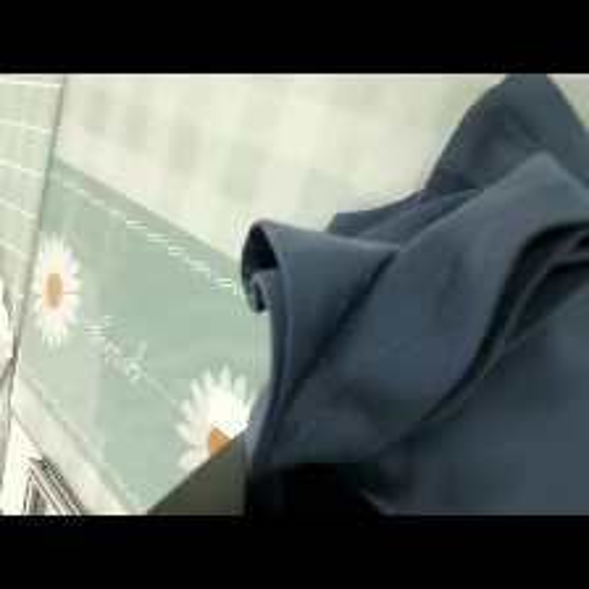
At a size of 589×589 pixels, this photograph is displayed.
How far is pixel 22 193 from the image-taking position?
72.4 centimetres

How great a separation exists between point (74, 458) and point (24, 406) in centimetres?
14.4

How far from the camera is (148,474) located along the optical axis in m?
0.543

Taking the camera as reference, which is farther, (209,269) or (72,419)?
(72,419)

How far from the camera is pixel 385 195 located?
0.338 m

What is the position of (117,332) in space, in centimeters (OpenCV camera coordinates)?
(-13.2, 0.5, 57.3)

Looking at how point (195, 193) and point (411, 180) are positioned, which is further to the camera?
point (195, 193)

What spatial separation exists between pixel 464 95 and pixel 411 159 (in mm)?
39

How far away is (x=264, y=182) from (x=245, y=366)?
0.130m

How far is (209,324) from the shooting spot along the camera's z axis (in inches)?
18.28

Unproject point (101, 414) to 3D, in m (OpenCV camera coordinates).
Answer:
(-0.155, 0.087, 0.605)

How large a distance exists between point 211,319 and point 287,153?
13.9 centimetres

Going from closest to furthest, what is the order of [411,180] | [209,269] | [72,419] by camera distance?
1. [411,180]
2. [209,269]
3. [72,419]

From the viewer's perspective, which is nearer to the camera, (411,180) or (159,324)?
(411,180)

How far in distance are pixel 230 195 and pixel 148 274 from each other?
0.125m

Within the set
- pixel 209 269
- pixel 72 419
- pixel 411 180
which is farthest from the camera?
pixel 72 419

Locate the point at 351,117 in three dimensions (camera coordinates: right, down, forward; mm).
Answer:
(56, -124, 354)

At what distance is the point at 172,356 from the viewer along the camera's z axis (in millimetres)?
504

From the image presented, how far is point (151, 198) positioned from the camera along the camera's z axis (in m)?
0.517

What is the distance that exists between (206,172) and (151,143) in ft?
0.278

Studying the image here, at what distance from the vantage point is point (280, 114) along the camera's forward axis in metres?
0.397

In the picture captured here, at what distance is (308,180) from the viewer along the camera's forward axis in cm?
38.0

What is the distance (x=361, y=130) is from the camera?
349mm
